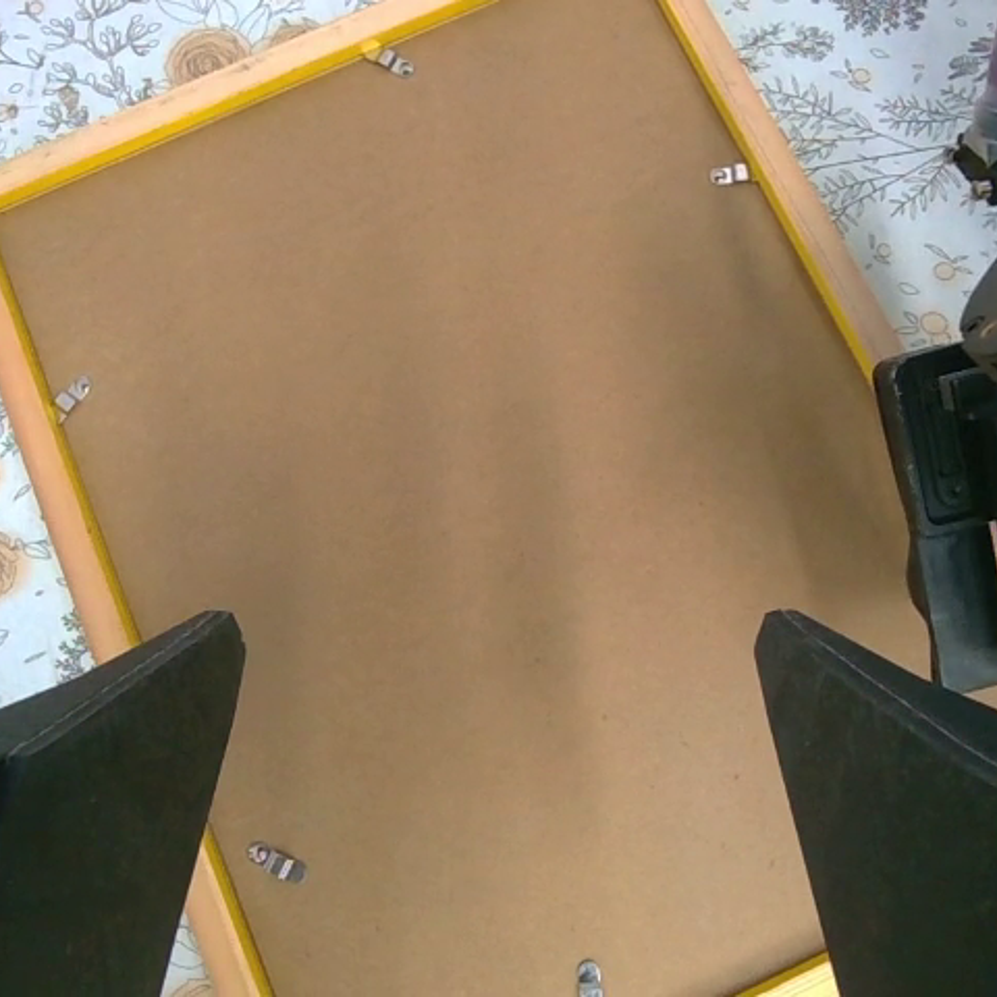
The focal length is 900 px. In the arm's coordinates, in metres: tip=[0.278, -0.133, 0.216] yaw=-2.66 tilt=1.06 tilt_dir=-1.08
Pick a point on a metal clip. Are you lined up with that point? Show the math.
Metal clip: at (75, 393)
Spot straight below the gripper: (518, 656)
Gap right in the picture ≈ -0.188 m
Gap up in the picture ≈ 0.107 m
Picture right, in the arm's axes = (cos(yaw), sin(yaw)) = (cos(-2.66), sin(-2.66)) = (-0.886, -0.463)
Picture up, in the arm's axes = (-sin(yaw), cos(yaw)) = (0.463, -0.886)
Move = gap right × picture right + gap up × picture up = -0.188 × (-0.886, -0.463) + 0.107 × (0.463, -0.886) = (0.216, -0.008) m
New position = tip + move = (0.278, -0.133) + (0.216, -0.008) = (0.494, -0.141) m
Length of the move = √(0.216² + (-0.008)²) = 0.216 m
Lined up (within 0.02 m)? 0.216 ≥ 0.02, so no
